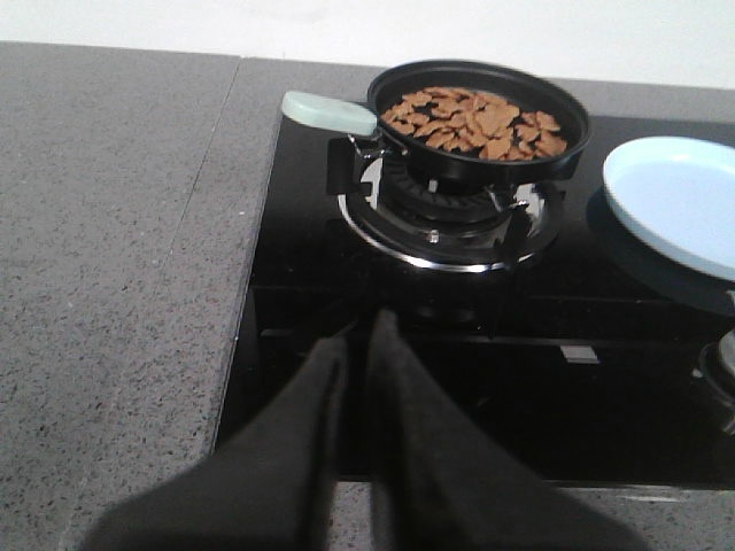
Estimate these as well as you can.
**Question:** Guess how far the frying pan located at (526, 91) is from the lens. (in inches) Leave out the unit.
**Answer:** 18.4

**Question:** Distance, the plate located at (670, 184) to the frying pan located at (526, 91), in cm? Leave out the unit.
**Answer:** 15.4

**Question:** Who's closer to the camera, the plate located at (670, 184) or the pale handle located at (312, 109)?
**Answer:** pale handle

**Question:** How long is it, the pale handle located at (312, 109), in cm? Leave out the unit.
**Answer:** 6.1

